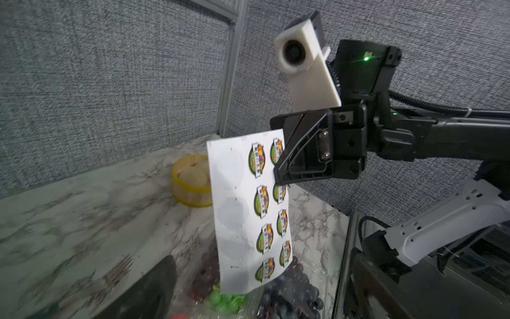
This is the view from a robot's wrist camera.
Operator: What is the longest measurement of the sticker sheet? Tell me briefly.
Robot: Along its longest axis, the sticker sheet measures 3.9 inches.
